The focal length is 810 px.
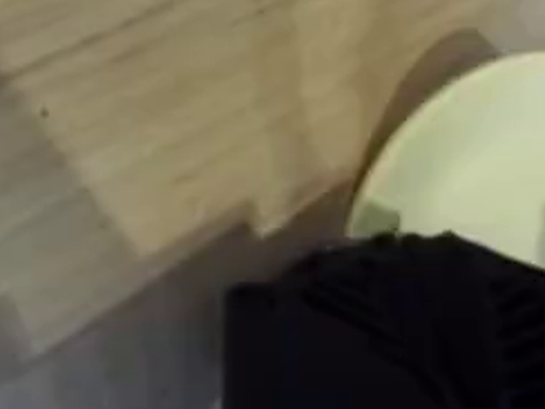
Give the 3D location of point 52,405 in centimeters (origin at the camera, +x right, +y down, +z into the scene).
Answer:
(-3.8, 3.4, 13.7)

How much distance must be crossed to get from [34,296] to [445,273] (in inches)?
3.54

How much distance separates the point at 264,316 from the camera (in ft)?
0.520

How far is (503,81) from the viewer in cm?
20.4

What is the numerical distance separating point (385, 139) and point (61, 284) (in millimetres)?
94

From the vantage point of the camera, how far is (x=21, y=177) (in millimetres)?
120

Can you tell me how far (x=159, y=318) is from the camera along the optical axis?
0.507 ft

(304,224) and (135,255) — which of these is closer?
(135,255)

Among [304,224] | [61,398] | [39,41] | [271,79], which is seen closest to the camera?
[39,41]

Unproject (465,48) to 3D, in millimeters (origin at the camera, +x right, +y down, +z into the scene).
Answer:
(54, -44, 233)

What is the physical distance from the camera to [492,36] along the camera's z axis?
247 millimetres

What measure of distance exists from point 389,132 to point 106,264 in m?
0.089

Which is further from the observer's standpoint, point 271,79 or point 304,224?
point 304,224

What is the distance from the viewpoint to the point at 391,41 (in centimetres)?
19.9

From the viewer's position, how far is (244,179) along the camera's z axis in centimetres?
16.5

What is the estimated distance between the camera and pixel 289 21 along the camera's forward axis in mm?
164

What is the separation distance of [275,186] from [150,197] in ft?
0.127

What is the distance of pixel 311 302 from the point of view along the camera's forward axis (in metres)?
0.165

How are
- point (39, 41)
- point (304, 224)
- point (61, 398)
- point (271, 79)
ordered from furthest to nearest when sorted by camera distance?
1. point (304, 224)
2. point (271, 79)
3. point (61, 398)
4. point (39, 41)

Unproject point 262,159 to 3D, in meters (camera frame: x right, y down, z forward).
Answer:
(-0.002, -0.009, 0.168)

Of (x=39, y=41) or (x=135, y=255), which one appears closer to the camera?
(x=39, y=41)
